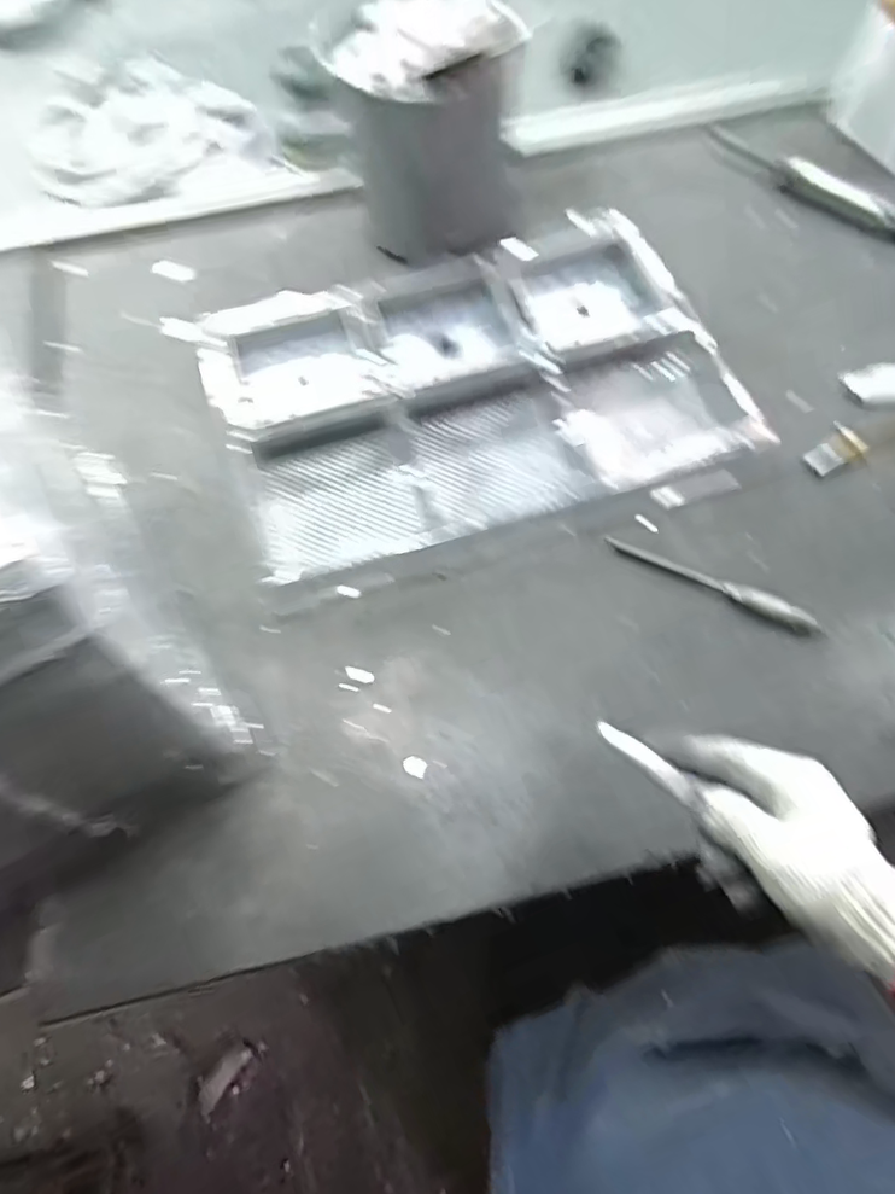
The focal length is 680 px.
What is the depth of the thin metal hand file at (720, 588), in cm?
56.6
